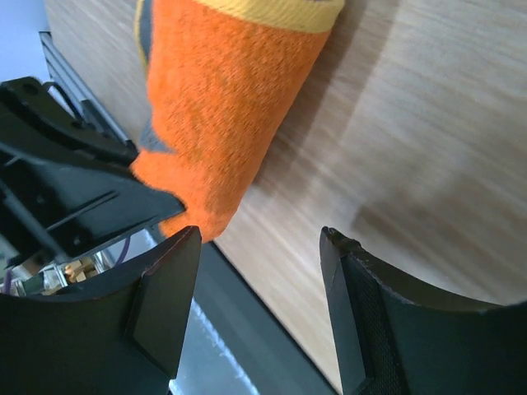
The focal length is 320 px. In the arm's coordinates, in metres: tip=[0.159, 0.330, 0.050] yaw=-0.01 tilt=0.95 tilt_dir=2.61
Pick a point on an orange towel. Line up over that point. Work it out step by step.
Orange towel: pixel (231, 61)
Spot straight below the gripper: (308, 214)
Error right in the picture ≈ 0.001 m
Error up in the picture ≈ 0.075 m
Picture right, in the arm's axes = (cos(yaw), sin(yaw)) = (cos(-0.01), sin(-0.01)) = (1.000, -0.010)
Picture up, in the arm's axes = (-sin(yaw), cos(yaw)) = (0.010, 1.000)
Move = error right × picture right + error up × picture up = 0.001 × (1.000, -0.010) + 0.075 × (0.010, 1.000) = (0.002, 0.075) m
Target = tip + move = (0.159, 0.330) + (0.002, 0.075) = (0.161, 0.405) m
Length of the move = √(0.002² + 0.075²) = 0.075 m
Already lined up (within 0.02 m)? 0.075 ≥ 0.02, so no
